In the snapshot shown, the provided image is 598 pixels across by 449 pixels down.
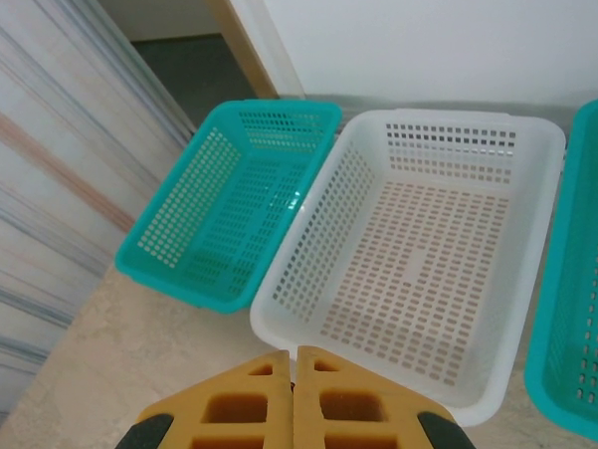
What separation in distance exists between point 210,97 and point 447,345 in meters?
2.377

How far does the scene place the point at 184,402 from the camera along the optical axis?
0.067 m

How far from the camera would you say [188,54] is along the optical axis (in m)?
2.951

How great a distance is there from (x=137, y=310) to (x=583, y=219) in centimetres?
65.0

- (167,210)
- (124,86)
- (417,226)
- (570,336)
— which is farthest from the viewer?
(124,86)

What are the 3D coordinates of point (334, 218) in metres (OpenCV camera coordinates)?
(0.049, -0.008, 0.539)

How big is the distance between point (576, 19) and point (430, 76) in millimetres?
189

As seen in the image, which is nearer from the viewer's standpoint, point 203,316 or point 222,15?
point 203,316

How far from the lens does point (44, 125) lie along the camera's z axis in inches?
26.28

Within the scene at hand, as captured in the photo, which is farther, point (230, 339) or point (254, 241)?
point (254, 241)

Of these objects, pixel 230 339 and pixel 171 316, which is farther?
pixel 171 316

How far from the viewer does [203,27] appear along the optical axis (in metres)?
2.873

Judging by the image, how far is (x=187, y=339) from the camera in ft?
1.934

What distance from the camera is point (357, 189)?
1.874ft

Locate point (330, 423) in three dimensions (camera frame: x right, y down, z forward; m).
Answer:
(0.005, 0.031, 0.061)

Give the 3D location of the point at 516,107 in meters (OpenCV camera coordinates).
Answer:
(0.316, -0.170, 0.570)

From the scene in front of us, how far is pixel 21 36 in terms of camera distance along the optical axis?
2.016ft

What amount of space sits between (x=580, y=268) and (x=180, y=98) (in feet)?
8.618

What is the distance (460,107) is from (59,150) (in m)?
0.693

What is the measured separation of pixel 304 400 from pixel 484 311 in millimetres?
442

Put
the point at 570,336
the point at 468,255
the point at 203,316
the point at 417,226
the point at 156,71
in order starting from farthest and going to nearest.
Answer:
the point at 156,71, the point at 203,316, the point at 417,226, the point at 468,255, the point at 570,336

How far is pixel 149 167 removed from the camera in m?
0.862

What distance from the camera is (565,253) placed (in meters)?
0.370
